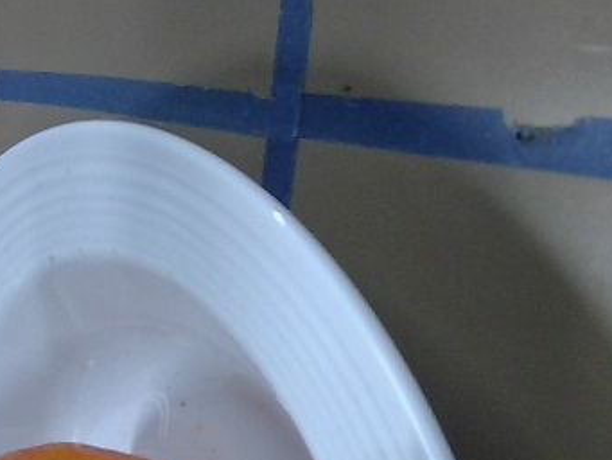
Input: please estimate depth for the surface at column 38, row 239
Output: 8.0 in
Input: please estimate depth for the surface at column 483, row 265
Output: 6.1 in
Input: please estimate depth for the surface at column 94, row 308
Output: 8.0 in
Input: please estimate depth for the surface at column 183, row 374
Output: 8.0 in
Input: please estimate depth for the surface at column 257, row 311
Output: 5.9 in
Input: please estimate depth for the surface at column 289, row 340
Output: 5.7 in
